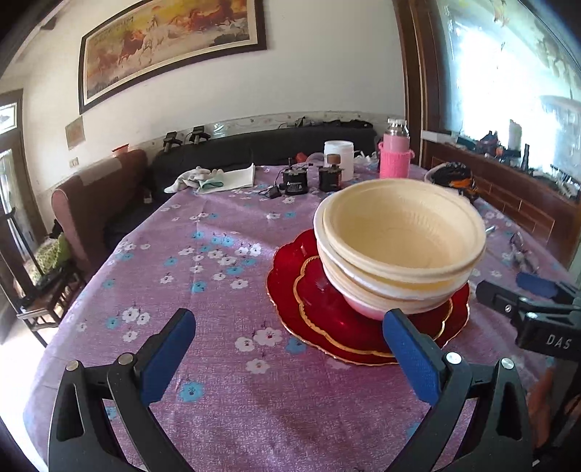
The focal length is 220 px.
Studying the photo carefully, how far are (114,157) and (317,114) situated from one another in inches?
63.85

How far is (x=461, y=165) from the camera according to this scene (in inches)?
17.22

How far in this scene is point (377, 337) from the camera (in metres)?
0.17

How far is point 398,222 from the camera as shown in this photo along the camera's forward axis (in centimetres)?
21.7

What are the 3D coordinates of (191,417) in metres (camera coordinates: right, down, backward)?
(-0.077, 0.137, -0.124)

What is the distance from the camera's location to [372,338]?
0.17 m

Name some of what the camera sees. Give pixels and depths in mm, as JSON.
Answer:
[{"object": "white cloth", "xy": [212, 175], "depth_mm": 657}]

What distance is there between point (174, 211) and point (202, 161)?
114.9 cm

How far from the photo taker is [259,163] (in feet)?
4.87

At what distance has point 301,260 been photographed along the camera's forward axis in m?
0.25

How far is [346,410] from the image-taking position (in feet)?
0.43

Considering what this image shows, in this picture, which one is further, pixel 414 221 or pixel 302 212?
pixel 302 212

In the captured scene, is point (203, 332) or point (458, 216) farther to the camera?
point (203, 332)

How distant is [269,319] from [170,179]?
1.62 meters

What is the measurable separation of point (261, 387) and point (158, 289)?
0.20 m

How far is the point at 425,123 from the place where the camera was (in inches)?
48.44

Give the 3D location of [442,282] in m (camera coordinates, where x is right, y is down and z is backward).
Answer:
(0.102, 0.025, -0.122)

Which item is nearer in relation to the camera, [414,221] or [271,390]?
[271,390]
